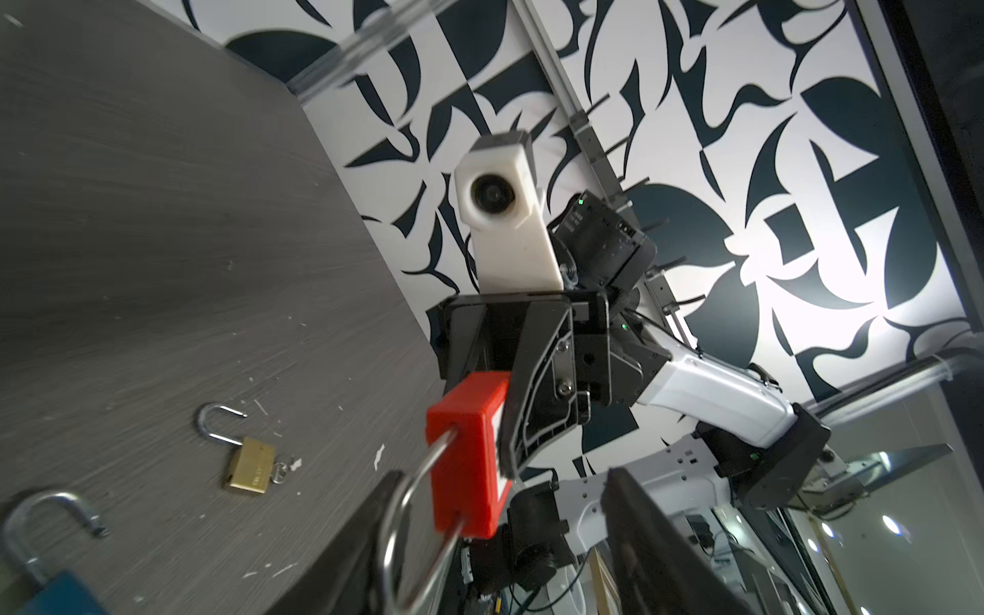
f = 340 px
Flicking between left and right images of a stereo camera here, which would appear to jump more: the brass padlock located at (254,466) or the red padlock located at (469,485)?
the red padlock

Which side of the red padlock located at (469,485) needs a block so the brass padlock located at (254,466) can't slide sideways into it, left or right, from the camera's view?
left

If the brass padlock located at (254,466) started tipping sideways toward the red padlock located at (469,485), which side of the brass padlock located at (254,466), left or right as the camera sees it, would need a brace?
right

